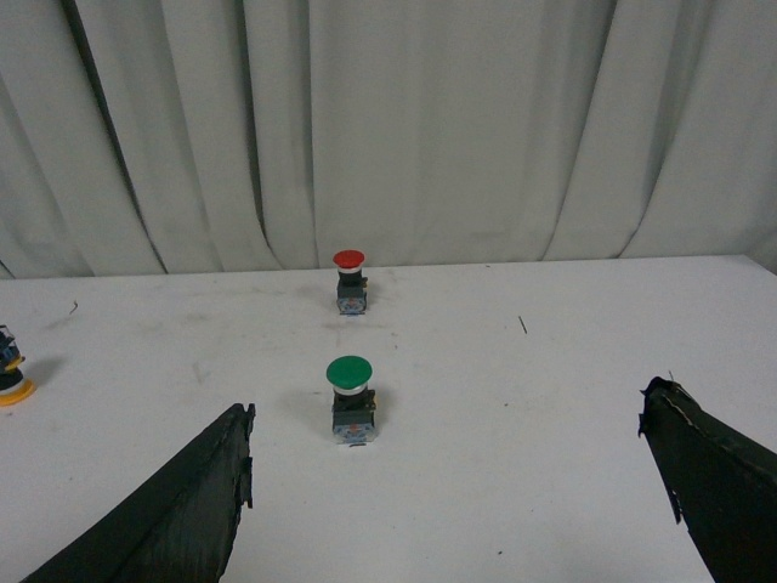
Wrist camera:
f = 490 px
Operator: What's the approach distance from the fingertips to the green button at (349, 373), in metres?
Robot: 0.240 metres.
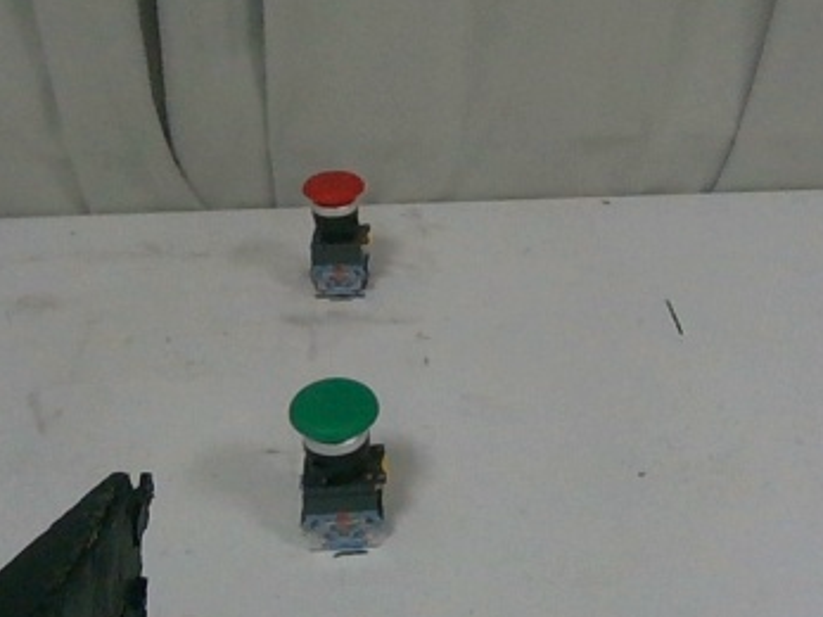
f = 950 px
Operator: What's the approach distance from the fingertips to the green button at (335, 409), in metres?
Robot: 0.241 metres.
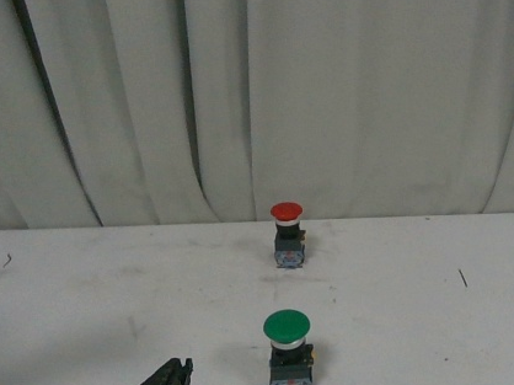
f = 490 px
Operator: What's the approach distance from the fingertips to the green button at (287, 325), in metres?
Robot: 0.241 metres.
